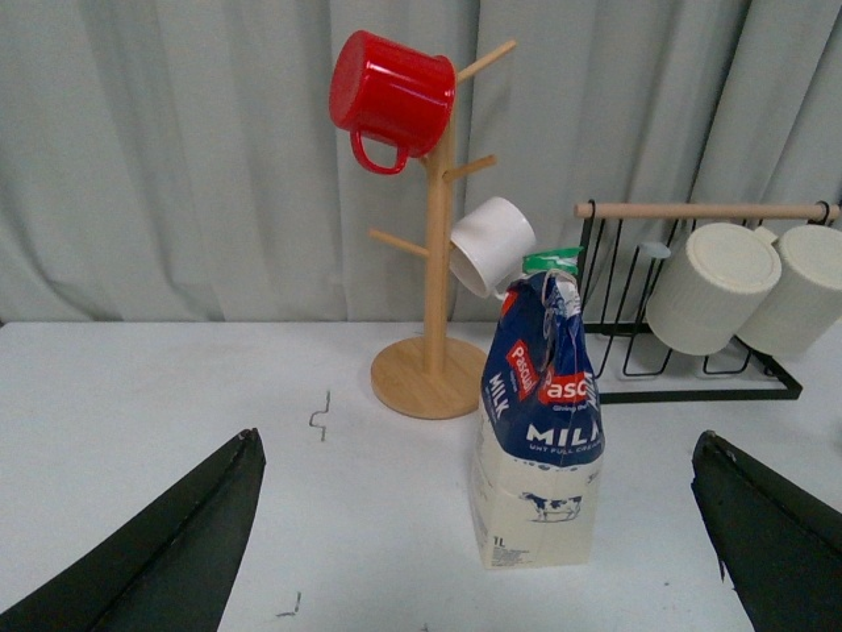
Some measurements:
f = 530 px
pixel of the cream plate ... cream plate not found
the milk forward distance from tips along the approach axis ... 5.3in
